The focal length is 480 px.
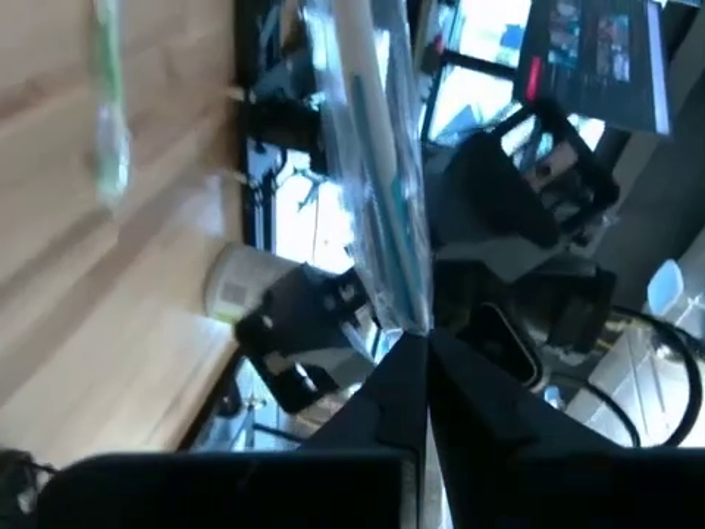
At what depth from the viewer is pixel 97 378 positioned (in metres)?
0.435

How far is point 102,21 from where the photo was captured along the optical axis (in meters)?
0.319

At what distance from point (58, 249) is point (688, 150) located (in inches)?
141.78

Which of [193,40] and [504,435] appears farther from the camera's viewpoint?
[193,40]

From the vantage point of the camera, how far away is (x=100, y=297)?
408 mm

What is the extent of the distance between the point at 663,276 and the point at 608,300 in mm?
3582

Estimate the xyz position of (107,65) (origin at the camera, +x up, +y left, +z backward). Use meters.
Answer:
(0.135, 0.165, -0.335)

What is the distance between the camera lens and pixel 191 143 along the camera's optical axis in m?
0.479

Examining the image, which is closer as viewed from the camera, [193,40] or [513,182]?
[513,182]

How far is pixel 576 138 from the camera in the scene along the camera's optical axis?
0.198 meters

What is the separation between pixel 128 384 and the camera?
0.491m

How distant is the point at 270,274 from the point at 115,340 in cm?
20.2

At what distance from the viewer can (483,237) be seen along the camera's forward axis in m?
0.184

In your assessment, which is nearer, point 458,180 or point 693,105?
point 458,180

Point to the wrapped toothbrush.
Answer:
[378,162]

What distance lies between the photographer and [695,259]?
3328 mm

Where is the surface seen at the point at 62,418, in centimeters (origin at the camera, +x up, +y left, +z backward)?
(-12.5, 23.5, -40.4)

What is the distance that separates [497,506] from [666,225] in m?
3.955
